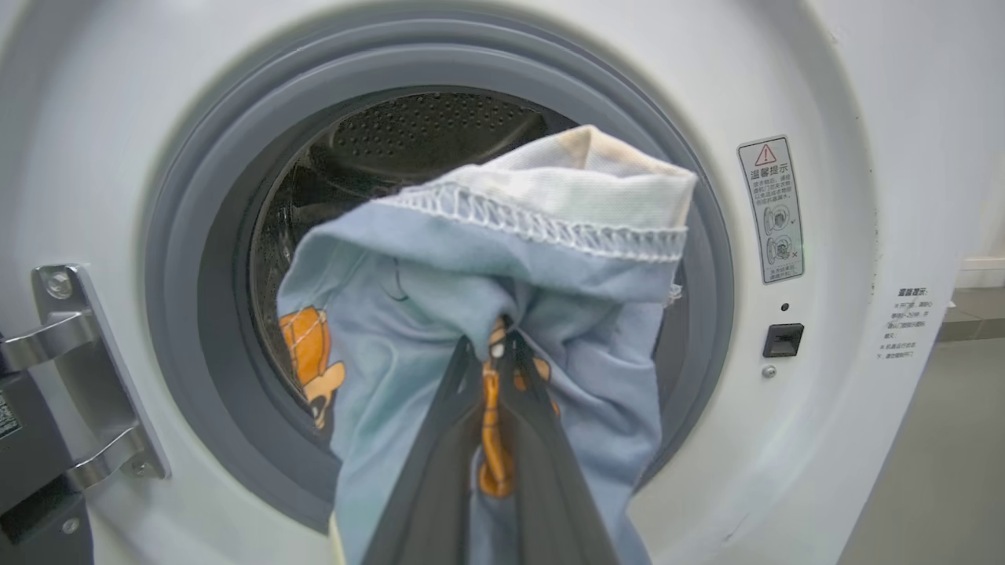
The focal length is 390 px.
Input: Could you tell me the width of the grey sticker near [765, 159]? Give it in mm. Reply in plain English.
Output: From the image, the width of the grey sticker near [765, 159] is estimated at 25 mm.
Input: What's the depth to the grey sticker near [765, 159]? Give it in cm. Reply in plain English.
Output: The estimated depth of the grey sticker near [765, 159] from the camera is 19.4 cm.
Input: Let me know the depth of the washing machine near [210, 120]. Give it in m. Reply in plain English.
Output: Measured from the camera, the washing machine near [210, 120] is 0.167 m away.
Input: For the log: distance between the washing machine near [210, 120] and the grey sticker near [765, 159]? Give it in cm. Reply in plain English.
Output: The grey sticker near [765, 159] lies at a distance from the washing machine near [210, 120] of about 26.5 cm.
